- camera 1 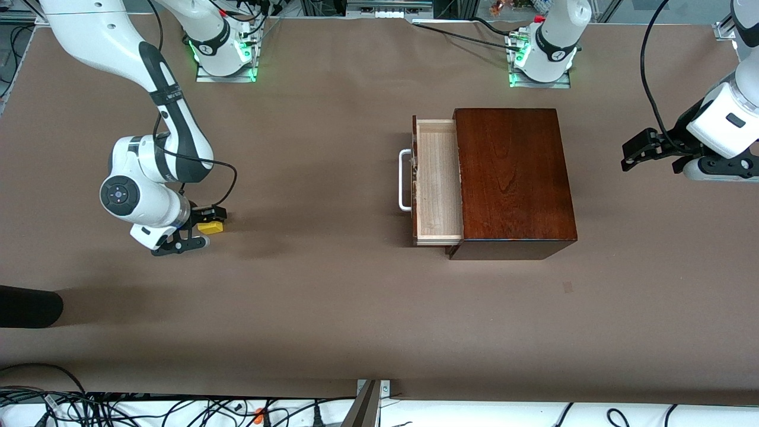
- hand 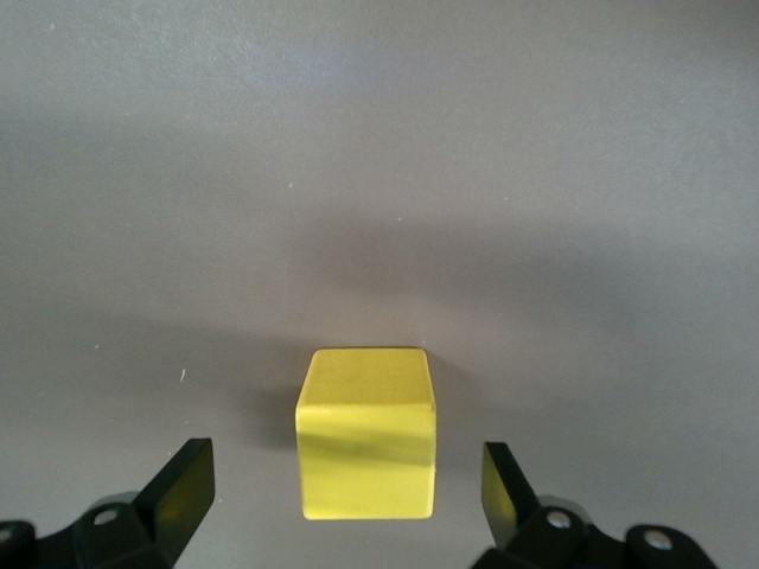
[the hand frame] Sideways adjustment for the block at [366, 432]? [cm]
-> Right: 0.5 centimeters.
